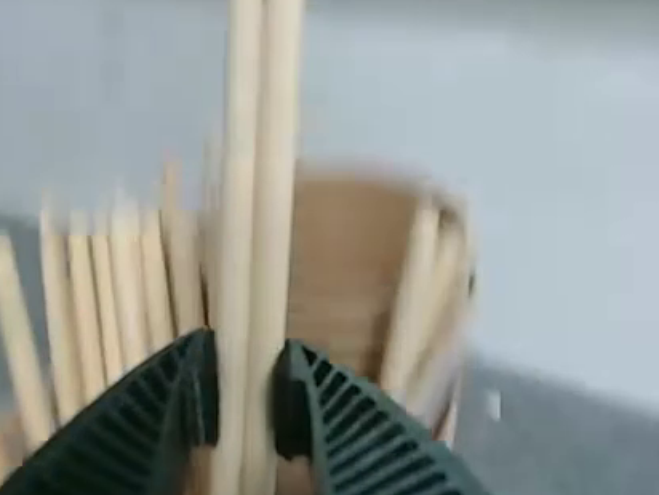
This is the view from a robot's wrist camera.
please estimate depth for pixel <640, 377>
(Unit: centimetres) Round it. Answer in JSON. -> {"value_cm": 40}
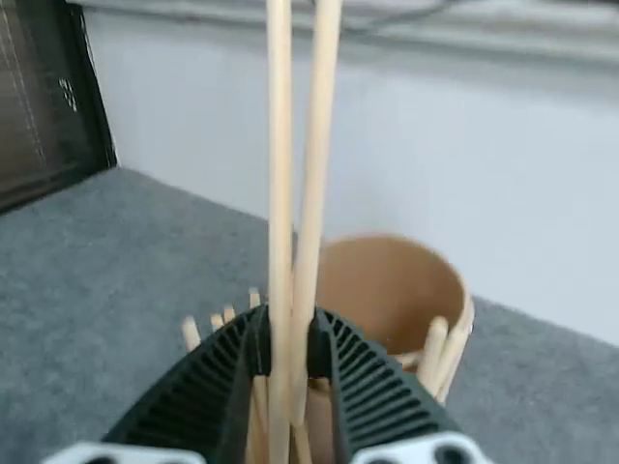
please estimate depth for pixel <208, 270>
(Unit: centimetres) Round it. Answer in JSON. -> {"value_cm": 45}
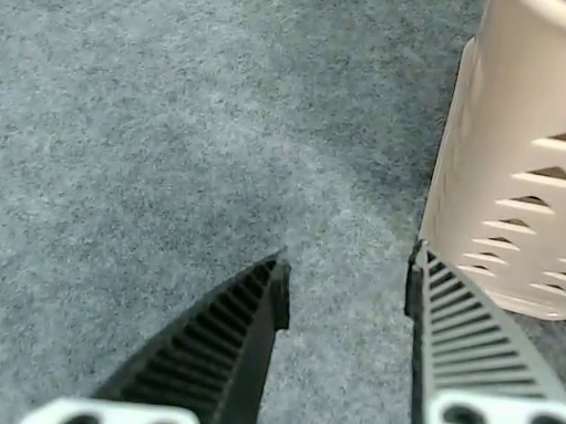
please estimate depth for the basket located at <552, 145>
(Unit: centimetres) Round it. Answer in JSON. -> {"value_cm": 9}
